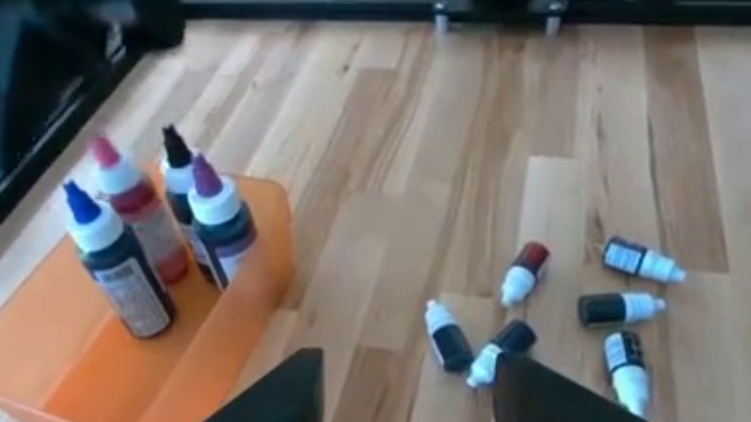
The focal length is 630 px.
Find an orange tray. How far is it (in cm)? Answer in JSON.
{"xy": [51, 376], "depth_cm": 39.4}
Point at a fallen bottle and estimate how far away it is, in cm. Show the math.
Position in the image: (620, 310)
Opposite edges: (579, 311), (664, 305)
Span in the image = sqrt((664 - 579)**2 + (311 - 305)**2) = 85 px
True span ~ 5.2 cm
Depth = focal length * true span / span in the image = 630 * 5.2 / 85 = 38.5 cm
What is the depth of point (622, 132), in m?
0.495
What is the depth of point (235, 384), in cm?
38.2
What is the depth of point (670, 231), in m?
0.422
